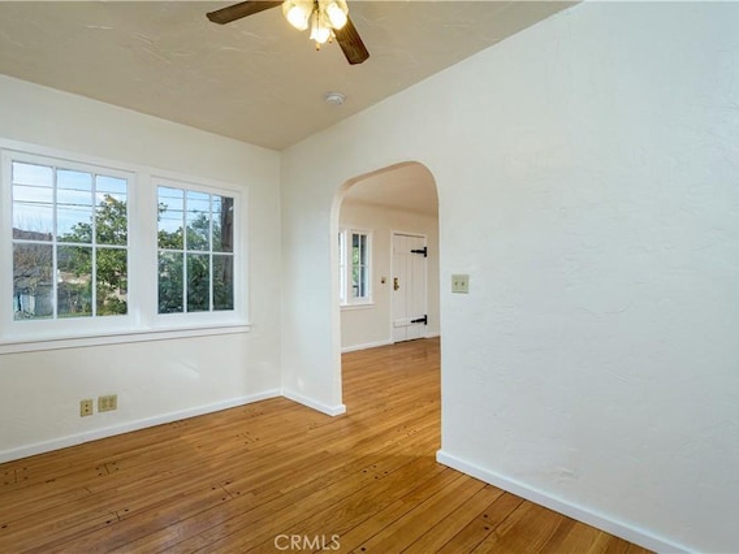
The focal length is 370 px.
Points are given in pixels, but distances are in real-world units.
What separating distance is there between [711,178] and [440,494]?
194cm

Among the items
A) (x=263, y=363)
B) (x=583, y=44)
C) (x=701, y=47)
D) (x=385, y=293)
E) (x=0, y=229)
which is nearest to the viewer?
(x=701, y=47)

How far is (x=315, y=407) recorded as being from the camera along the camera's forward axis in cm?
337

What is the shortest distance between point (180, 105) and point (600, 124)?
2.75m

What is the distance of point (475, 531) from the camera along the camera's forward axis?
178 cm

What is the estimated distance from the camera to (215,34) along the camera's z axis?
1959 mm

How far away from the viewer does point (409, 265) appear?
23.3 ft

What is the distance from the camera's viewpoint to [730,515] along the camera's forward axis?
151 centimetres

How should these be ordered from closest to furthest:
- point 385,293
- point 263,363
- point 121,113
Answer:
point 121,113 → point 263,363 → point 385,293

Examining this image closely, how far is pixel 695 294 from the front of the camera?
1.57 metres

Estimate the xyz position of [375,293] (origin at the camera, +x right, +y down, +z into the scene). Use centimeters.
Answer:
(9, 28, 641)

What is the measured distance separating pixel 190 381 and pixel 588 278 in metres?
3.06

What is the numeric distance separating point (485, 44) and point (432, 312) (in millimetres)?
5815

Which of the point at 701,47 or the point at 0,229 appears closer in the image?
the point at 701,47

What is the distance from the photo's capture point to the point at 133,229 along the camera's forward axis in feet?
9.49

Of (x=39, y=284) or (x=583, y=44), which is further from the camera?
(x=39, y=284)

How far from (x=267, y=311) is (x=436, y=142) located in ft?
7.46

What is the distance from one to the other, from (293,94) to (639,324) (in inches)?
97.0

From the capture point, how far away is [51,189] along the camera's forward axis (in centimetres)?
257

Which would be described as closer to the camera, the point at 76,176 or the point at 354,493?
the point at 354,493

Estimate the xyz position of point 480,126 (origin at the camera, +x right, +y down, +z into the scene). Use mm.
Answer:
(649, -881, 2210)

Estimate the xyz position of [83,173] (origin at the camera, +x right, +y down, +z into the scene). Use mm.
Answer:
(-2120, -766, 2695)

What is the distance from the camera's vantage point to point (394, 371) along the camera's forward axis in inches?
187
